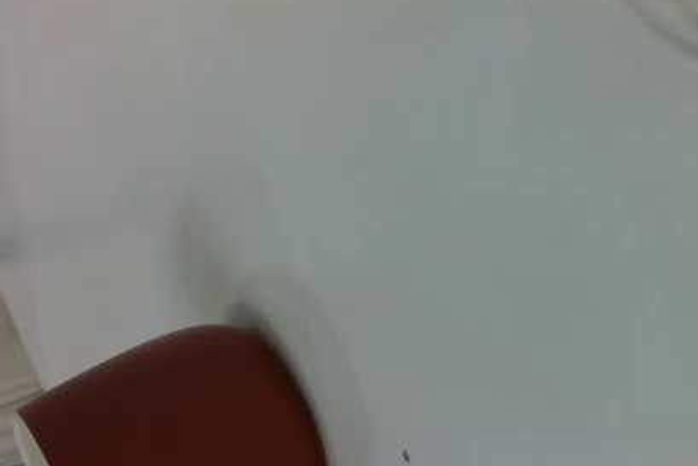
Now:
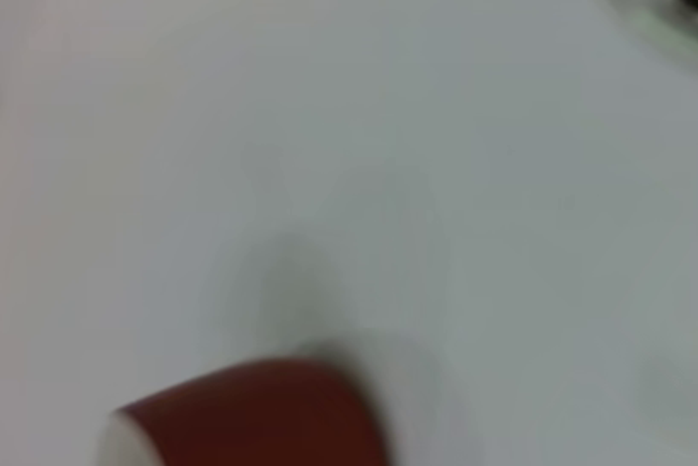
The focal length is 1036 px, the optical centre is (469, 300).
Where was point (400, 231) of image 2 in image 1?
[233, 161]
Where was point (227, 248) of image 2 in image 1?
[158, 249]
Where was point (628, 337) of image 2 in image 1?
[389, 173]
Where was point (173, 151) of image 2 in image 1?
[104, 175]
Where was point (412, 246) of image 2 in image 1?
[244, 172]
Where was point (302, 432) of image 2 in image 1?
[190, 390]
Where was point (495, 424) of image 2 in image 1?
[347, 324]
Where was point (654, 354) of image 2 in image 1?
[410, 180]
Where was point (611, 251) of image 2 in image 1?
[350, 87]
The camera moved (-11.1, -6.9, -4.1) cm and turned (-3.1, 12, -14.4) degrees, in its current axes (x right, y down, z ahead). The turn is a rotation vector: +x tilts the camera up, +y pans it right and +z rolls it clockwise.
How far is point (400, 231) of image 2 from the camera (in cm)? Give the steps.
Match in image 1: (233, 161)
Lens distortion: small
Corrected for the turn = (233, 161) rotated by (3.1, -12, 14.4) degrees = (42, 4)
Shift in x = 42 − 400 = -358 px
Pixels from centre = 42 − 469 = -427 px
Depth = (focal length × move right − pixels from centre × move ahead) ÷ shift = (1036 × (-11.1) − (-427) × (-4.1)) ÷ (-358) = (-11499.6 − 1750.7) ÷ (-358) = -13250.3 ÷ (-358) = 37.0 cm
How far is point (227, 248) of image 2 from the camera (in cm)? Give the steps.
Match in image 1: (158, 249)
Lens distortion: small
Corrected for the turn = (158, 249) rotated by (3.1, -12, 14.4) degrees = (-66, 74)
Shift in x = -66 − 227 = -293 px
Pixels from centre = -66 − 469 = -535 px
Depth = (focal length × move right − pixels from centre × move ahead) ÷ shift = (1036 × (-11.1) − (-535) × (-4.1)) ÷ (-293) = (-11499.6 − 2193.5) ÷ (-293) = -13693.1 ÷ (-293) = 46.7 cm
